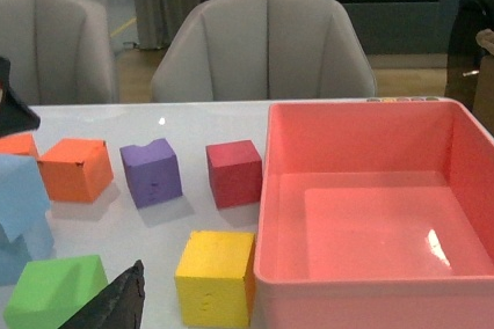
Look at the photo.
(1) Right or left: which way to slide the gripper toward the red bin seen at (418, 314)?
Solution: right
(2) Is the red bin beyond where the jaws end up after a 0.07 m advance along their pointing direction?
Solution: yes
